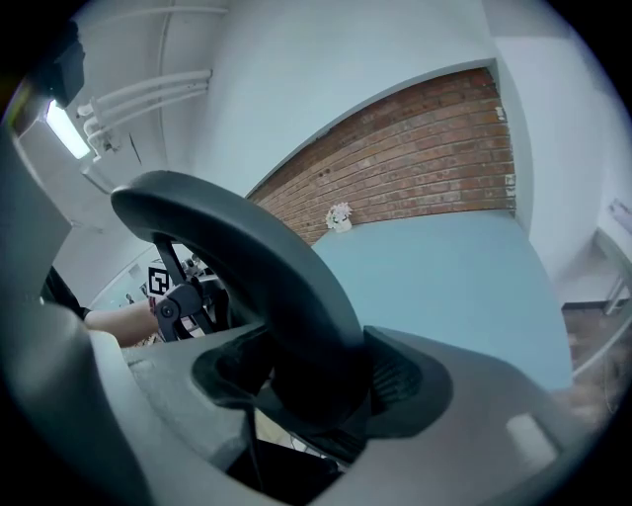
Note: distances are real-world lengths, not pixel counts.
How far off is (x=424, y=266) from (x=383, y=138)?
2.323 feet

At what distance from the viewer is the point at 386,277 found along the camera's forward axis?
0.534m

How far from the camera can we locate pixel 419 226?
0.707 m

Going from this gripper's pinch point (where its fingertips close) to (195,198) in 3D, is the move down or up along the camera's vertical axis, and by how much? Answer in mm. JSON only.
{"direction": "up", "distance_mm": 76}

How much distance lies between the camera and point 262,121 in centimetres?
87.1

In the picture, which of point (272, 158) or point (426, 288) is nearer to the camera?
point (426, 288)

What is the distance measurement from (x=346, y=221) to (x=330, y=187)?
0.294 meters

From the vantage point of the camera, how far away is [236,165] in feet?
4.595

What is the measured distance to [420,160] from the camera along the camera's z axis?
2.043ft

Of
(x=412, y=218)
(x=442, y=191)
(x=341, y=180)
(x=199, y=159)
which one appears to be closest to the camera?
(x=442, y=191)

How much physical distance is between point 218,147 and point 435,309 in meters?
2.344

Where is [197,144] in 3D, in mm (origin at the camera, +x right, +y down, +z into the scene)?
(-1870, -1696, 1643)

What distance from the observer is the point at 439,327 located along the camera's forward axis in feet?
0.948

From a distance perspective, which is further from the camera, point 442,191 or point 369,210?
point 369,210

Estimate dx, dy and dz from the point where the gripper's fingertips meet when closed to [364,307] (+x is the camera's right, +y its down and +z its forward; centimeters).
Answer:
(16.4, 12.9, 35.7)

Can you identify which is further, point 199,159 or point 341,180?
point 199,159

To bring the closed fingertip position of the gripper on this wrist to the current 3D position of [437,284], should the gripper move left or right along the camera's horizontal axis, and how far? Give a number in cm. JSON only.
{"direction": "right", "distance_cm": 39.1}

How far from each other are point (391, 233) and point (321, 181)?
667 mm

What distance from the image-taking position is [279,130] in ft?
2.831

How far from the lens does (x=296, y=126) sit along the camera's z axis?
30.53 inches

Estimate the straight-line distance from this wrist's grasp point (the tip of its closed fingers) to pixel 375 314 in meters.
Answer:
0.390

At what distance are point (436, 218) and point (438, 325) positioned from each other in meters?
0.645

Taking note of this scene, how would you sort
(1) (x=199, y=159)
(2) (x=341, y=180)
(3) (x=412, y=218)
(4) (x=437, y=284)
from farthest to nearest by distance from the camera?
(1) (x=199, y=159)
(2) (x=341, y=180)
(3) (x=412, y=218)
(4) (x=437, y=284)

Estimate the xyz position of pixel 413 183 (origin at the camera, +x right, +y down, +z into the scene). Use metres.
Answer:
(0.546, -0.397, 0.717)

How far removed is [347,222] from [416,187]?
1.705 feet

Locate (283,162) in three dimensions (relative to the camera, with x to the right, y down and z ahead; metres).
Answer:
(-0.269, -0.726, 1.073)

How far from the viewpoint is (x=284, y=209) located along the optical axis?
5.129 feet
